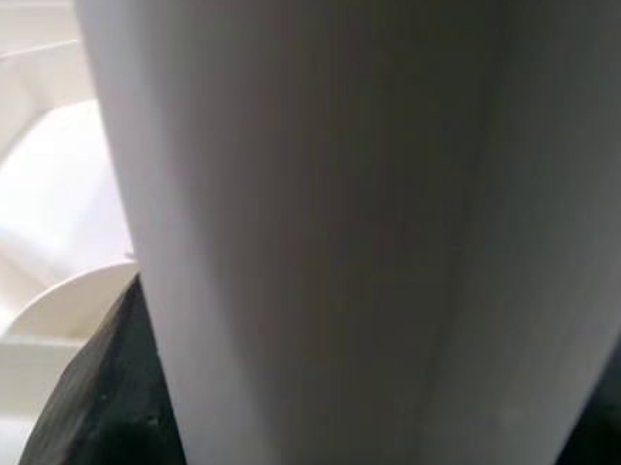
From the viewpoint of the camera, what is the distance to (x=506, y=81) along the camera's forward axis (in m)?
0.04

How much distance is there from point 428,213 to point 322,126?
1.2cm

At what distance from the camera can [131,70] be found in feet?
0.17

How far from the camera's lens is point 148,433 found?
0.192 feet

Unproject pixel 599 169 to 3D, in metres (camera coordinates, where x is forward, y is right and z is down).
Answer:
(0.051, 0.025, -0.006)

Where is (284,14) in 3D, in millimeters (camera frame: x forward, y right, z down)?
(44, -2, -17)

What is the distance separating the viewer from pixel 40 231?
212 millimetres

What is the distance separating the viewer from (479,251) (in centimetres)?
5.3

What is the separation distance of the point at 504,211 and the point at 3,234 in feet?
0.68

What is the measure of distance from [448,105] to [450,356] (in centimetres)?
2.6

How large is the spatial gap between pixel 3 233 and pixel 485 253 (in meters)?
0.20

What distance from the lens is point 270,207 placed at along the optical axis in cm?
5.2

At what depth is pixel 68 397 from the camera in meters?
0.06

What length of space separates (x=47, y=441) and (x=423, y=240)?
0.139 ft

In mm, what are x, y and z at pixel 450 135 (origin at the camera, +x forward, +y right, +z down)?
(47, 11, -8)

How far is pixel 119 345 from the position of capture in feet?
0.21

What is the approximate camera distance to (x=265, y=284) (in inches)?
2.20
